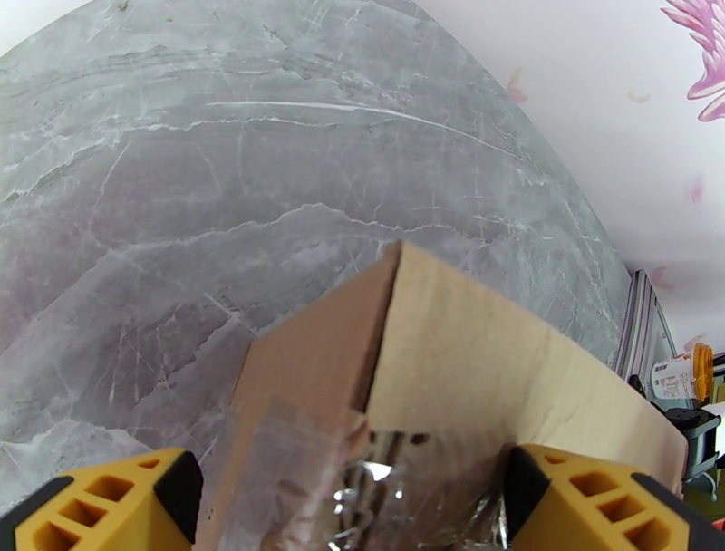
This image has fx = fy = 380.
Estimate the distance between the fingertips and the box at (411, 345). ~39 millimeters
